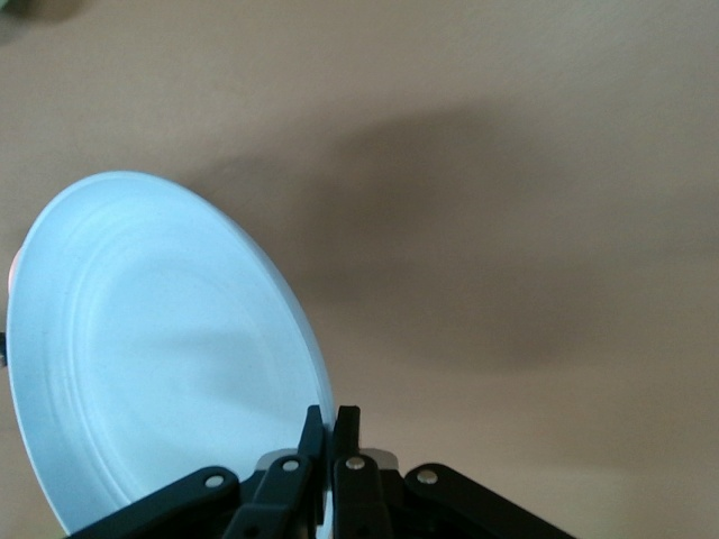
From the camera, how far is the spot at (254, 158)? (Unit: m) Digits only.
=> 0.320
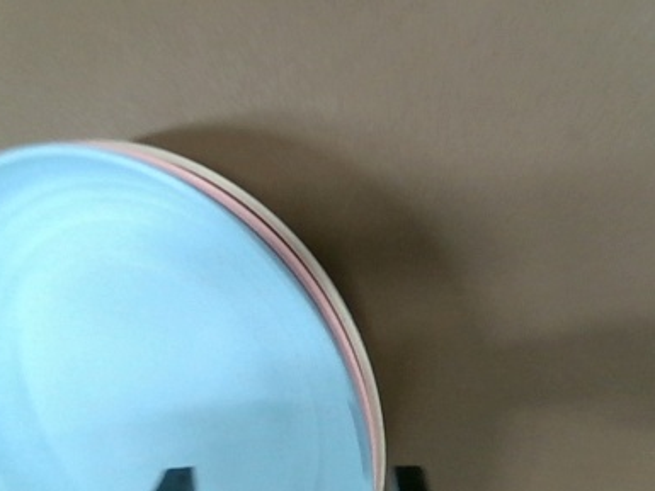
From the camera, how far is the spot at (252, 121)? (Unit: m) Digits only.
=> 0.219
